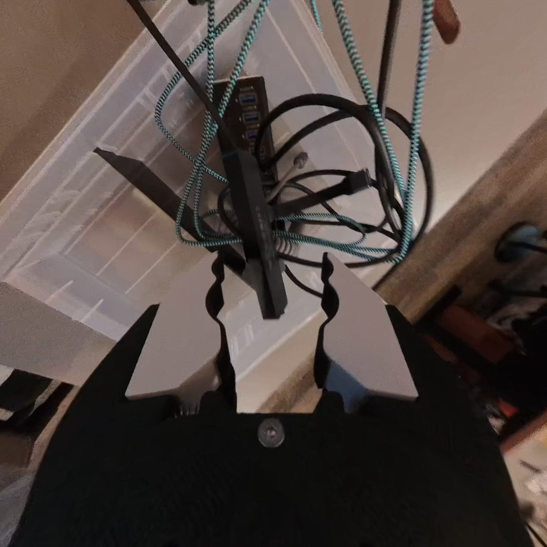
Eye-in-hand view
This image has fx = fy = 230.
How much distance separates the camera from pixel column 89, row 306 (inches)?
9.2 in

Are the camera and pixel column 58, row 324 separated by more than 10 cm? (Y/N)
Y

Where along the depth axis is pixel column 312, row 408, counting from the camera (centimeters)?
159.6 cm

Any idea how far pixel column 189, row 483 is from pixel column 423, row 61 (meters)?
0.176 m

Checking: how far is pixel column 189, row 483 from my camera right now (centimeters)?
4.3 cm

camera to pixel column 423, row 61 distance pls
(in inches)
4.2 in

